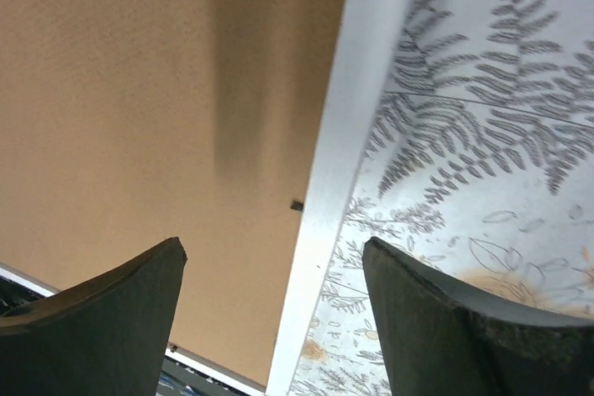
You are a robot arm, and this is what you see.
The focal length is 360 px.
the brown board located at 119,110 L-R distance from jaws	left 7.7 cm
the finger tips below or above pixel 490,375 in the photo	above
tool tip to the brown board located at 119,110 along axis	6.7 cm
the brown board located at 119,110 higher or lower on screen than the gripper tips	higher
